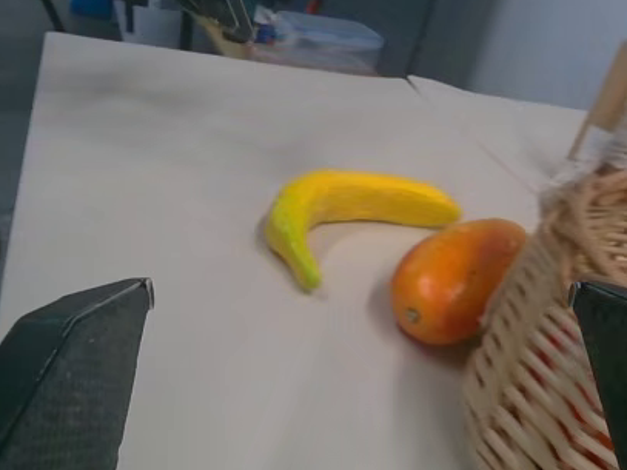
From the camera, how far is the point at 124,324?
88 mm
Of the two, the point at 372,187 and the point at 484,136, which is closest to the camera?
The point at 372,187
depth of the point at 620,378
86 mm
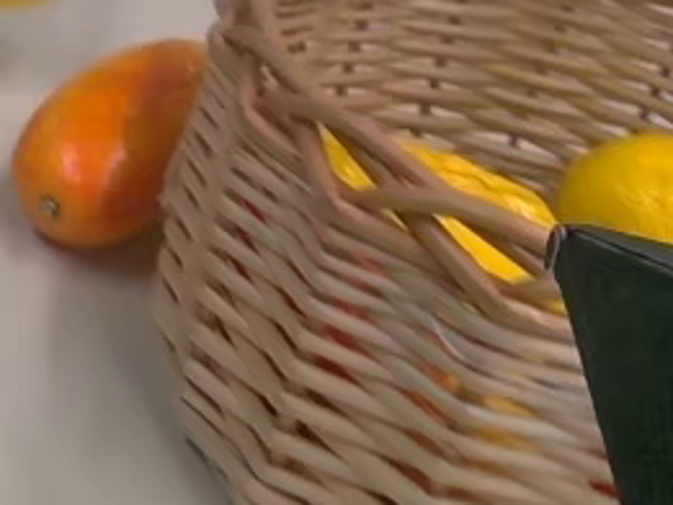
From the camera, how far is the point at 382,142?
191 mm
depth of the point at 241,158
219 mm
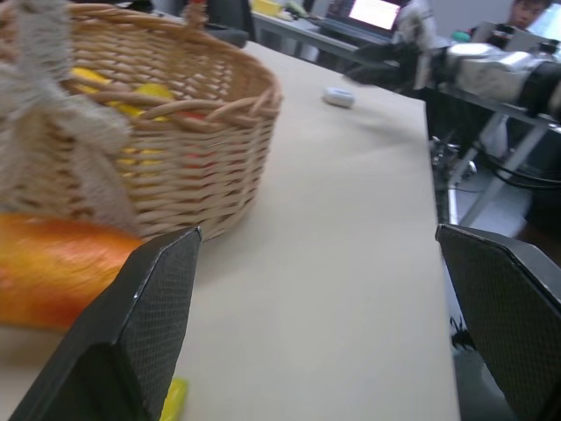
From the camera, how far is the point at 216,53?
319 mm
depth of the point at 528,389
65 mm
